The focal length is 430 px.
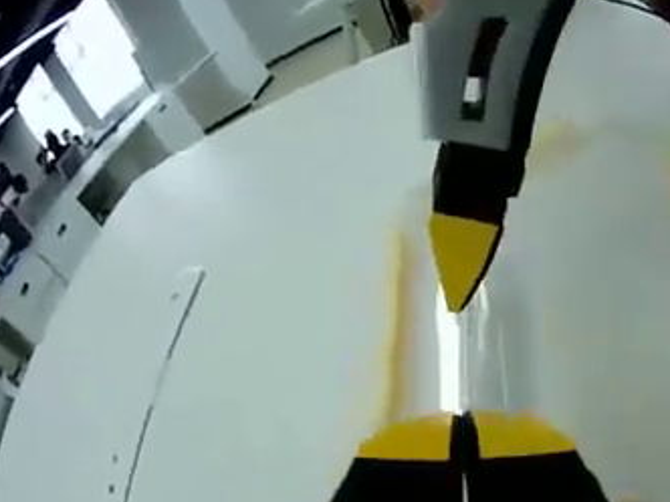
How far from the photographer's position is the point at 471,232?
0.385 ft

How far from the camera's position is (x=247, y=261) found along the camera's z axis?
415 millimetres

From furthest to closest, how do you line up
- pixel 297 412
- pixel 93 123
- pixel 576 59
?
pixel 93 123 > pixel 576 59 > pixel 297 412

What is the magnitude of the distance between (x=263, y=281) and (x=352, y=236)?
3.61 inches

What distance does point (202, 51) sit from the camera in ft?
11.27

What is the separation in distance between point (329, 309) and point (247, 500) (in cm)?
14.6

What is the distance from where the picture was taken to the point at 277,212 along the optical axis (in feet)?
1.46

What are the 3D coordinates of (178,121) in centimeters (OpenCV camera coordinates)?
(-109.8, -81.6, 266.0)

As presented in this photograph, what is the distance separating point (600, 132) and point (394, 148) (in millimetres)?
198

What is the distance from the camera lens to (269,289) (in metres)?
0.36

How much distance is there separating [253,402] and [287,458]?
0.188 feet

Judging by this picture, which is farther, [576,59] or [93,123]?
[93,123]

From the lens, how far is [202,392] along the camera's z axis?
0.32m

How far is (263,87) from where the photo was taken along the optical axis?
3975 millimetres

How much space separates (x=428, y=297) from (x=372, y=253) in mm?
71

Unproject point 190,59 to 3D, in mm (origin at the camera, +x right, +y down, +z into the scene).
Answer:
(-1441, -1683, 3532)

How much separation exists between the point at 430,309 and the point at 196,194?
500 mm

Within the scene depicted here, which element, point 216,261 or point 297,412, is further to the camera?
point 216,261

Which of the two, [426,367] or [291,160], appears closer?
[426,367]

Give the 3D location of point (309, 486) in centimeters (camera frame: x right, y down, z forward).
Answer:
(-2.2, 13.2, 21.6)

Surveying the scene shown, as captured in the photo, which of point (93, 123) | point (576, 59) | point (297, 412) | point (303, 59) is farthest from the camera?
point (93, 123)

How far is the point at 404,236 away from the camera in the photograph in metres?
0.31

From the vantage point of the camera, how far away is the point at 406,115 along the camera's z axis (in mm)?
440
